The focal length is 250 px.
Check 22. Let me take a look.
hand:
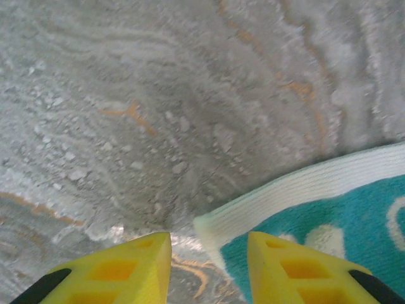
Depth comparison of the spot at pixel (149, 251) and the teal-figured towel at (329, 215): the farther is the teal-figured towel at (329, 215).
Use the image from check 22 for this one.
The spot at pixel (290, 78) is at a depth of 9.1 centimetres.
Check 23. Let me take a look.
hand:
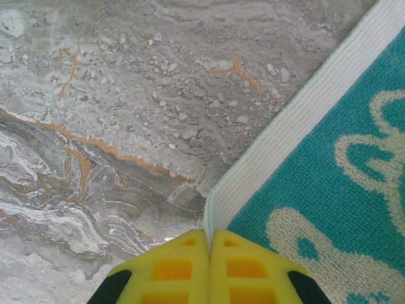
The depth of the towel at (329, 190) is 10.1 centimetres.
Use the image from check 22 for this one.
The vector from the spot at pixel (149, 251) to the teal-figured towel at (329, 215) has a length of 7.2 centimetres.
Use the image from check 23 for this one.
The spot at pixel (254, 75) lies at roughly 9.8 centimetres from the camera.
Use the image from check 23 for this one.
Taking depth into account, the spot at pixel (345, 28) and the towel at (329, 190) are 6.3 centimetres apart.
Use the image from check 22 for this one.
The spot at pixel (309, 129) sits 9.7 centimetres from the camera.
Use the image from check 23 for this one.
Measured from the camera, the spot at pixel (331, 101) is 9.6 centimetres away.
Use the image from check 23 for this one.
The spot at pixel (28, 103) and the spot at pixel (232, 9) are 9.2 centimetres apart.
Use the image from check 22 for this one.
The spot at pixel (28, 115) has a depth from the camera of 8.6 centimetres.
